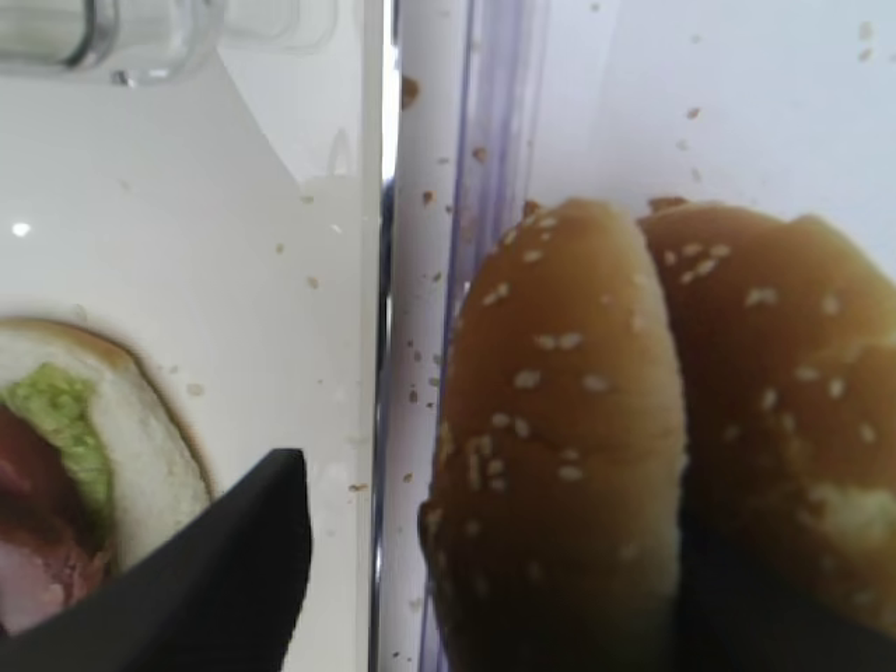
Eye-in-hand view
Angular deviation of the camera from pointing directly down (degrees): 25
